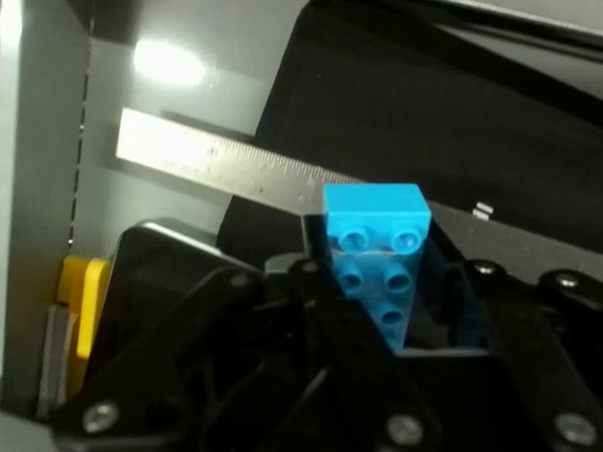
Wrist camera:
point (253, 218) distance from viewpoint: 26.8 centimeters
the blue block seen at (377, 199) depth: 15.6 centimeters
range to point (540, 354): 8.7 centimeters
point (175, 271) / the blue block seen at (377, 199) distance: 16.1 centimeters
